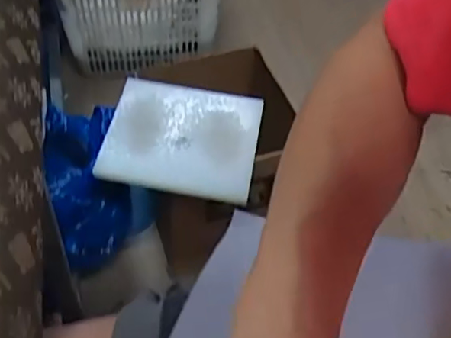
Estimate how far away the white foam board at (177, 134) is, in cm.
88.8
